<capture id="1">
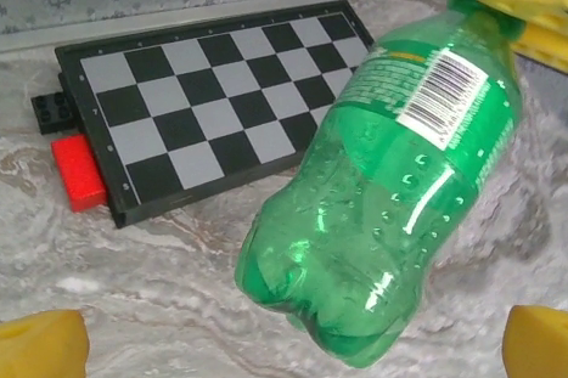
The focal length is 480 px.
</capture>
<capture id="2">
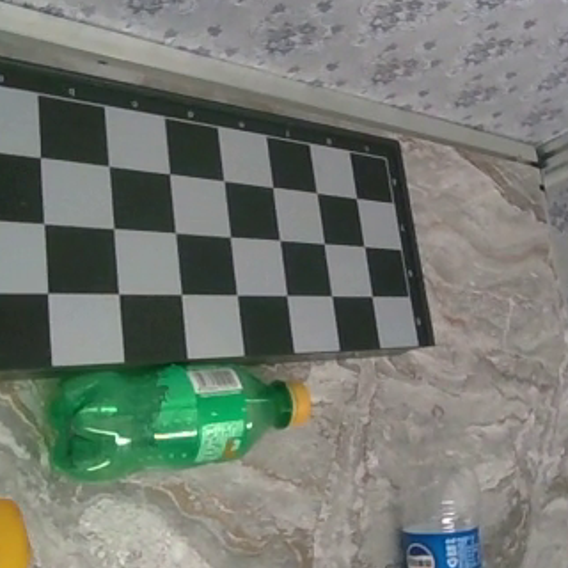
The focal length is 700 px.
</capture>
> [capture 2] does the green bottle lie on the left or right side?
left
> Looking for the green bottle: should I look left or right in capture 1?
right
